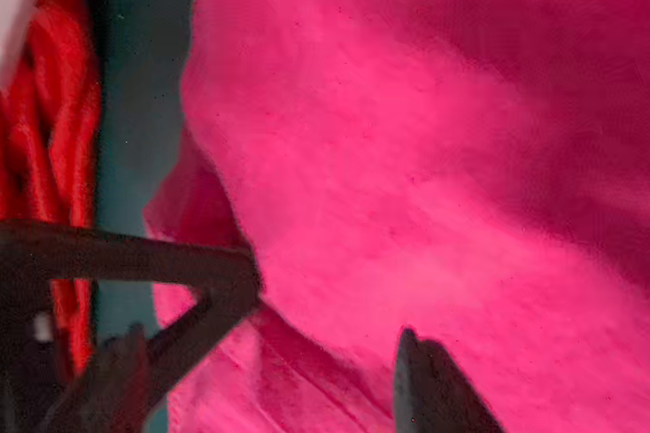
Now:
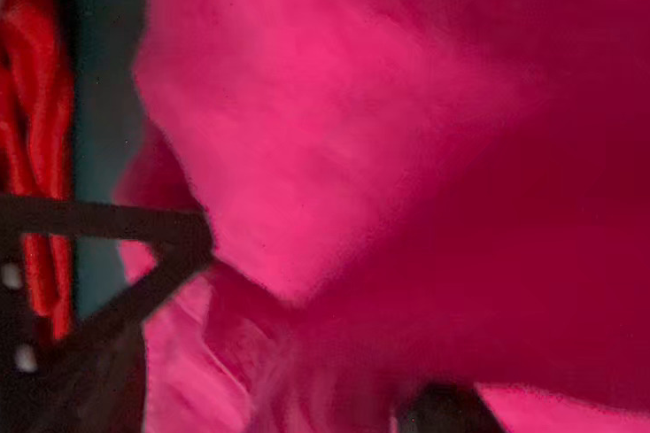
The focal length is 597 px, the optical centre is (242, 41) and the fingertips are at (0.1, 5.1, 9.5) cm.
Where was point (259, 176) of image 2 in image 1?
[316, 217]
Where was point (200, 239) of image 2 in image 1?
[248, 282]
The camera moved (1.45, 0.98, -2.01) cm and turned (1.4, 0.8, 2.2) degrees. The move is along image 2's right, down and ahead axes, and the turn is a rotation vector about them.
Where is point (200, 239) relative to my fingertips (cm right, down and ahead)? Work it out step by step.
In image 1: (248, 282)
Lens distortion: small
With the camera's turn undone = (248, 282) rotated by (-1.4, -0.8, -2.2) degrees = (249, 299)
Shift in y = 299 - 239 = 60 px
Pixels from centre = 299 - 41 = 258 px
Depth = (focal length × move down - pixels from centre × move ahead) / shift = (597 × 0.98 - 258 × (-2.01)) / 60 = (585.06 - (-518.58)) / 60 = 1103.64 / 60 = 18.4 cm
Right of the camera ≈ -1.3 cm
Down from the camera ≈ 5.7 cm
Offset = (right, down, depth) - fingertips = (-1.3, 5.7, 18.4) - (0.1, 5.1, 9.5) = (-1.4, 0.6, 8.9) cm
Between the fingers? no
